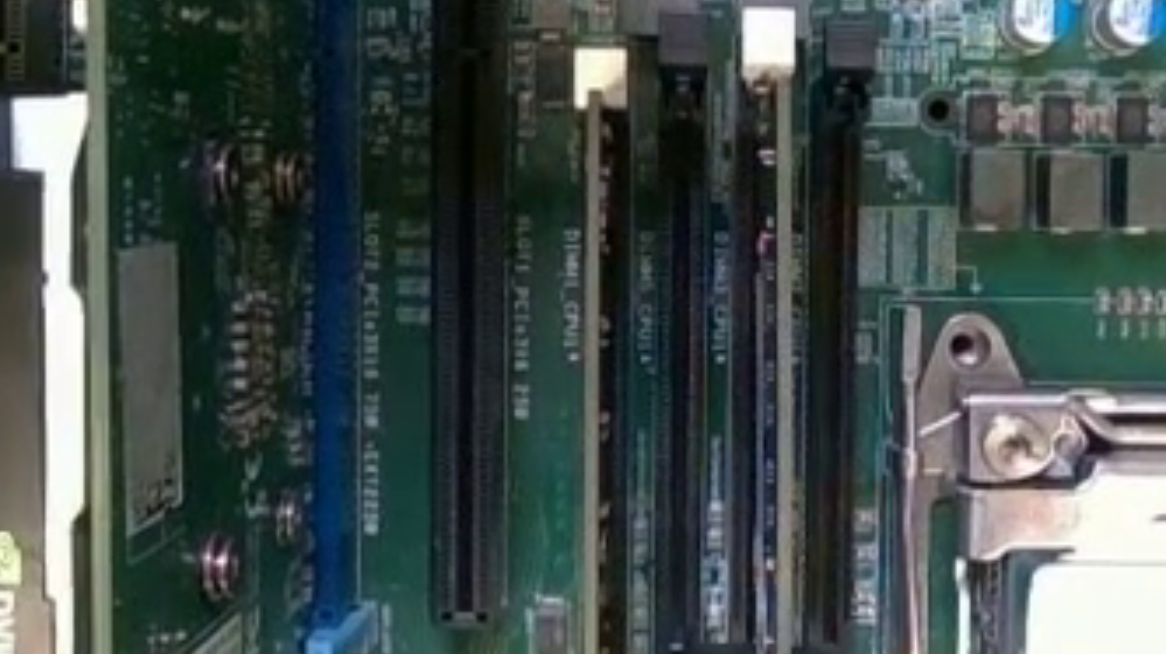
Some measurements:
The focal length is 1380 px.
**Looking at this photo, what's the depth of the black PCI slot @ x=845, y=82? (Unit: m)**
0.17

